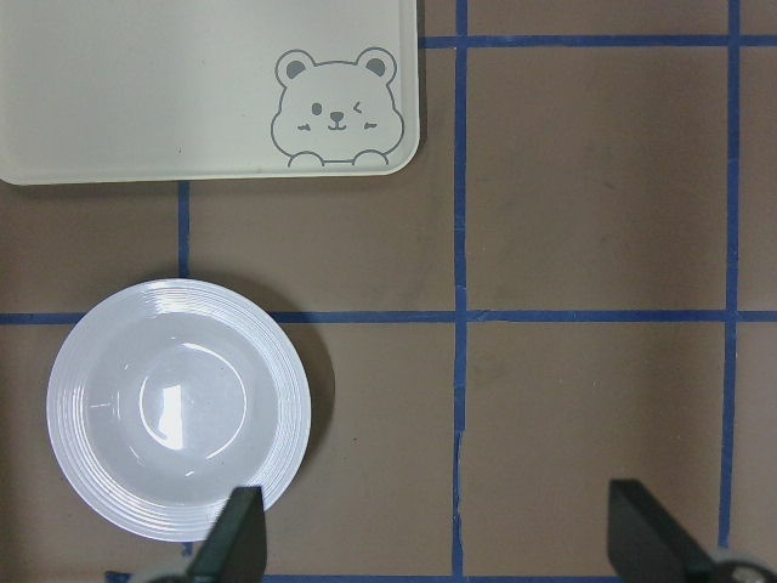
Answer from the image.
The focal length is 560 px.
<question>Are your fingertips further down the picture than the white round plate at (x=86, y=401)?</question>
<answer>yes</answer>
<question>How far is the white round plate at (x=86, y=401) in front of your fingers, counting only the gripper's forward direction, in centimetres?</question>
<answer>~31.5 centimetres</answer>
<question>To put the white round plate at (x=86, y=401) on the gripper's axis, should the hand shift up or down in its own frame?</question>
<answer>down</answer>
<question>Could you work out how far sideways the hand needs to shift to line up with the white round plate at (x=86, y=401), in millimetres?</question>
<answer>left 273 millimetres</answer>
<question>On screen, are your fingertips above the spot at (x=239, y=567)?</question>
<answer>yes</answer>
